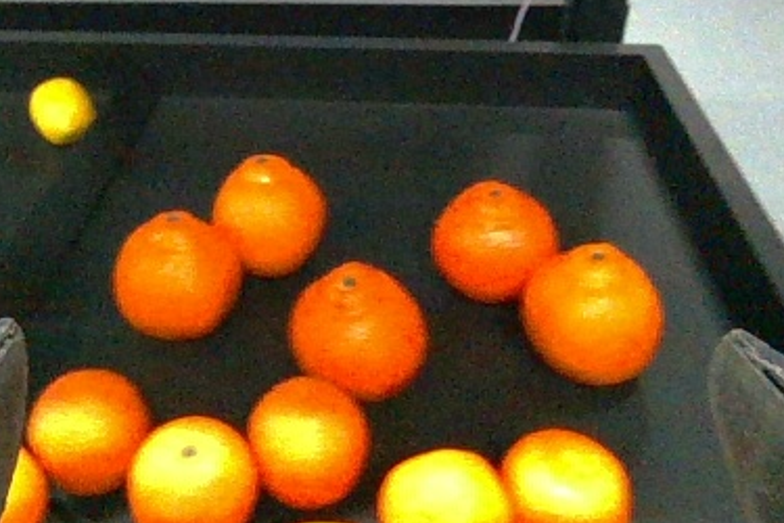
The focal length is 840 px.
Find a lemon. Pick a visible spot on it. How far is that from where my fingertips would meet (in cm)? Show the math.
Where the fingertips would meet: pixel (365, 356), depth ≈ 10.0 cm
Lemon: pixel (61, 107), depth ≈ 87.8 cm
Forward = object depth - fingertip depth = 87.8 - 10.0 = 77.8 cm
Right of the fingertips ≈ -25.9 cm
Down from the fingertips ≈ -8.7 cm
Total distance = √(forward² + right² + down²) = √(77.8² + (-25.9)² + (-8.7)²) = 82.5 cm
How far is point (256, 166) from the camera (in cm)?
69.5
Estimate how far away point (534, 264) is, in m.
0.625
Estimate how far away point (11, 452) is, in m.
0.094
